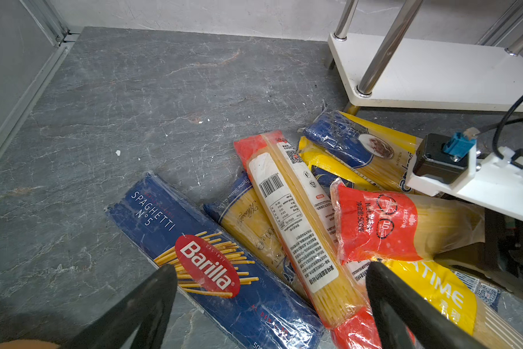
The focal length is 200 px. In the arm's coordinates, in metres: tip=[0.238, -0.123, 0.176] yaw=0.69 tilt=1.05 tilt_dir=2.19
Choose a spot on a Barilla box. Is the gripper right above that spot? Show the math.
Barilla box: pixel (260, 313)
Spot straight below the gripper: (255, 291)
Error right in the image ≈ 0.005 m
Error up in the image ≈ -0.017 m
Image right, in the arm's axes = (cos(yaw), sin(yaw)) = (cos(0.69), sin(0.69)) = (0.771, 0.637)
Image up, in the arm's axes = (-sin(yaw), cos(yaw)) = (-0.637, 0.771)
Move = error right · image right + error up · image up = 0.005 · (0.771, 0.637) + (-0.017) · (-0.637, 0.771) = (0.015, -0.010) m
Goal = tip + move = (0.238, -0.123) + (0.015, -0.010) = (0.253, -0.133) m
Distance to move = √(0.015² + (-0.010)²) = 0.018 m
Lined up (within 0.02 m)? 0.018 < 0.02, so yes
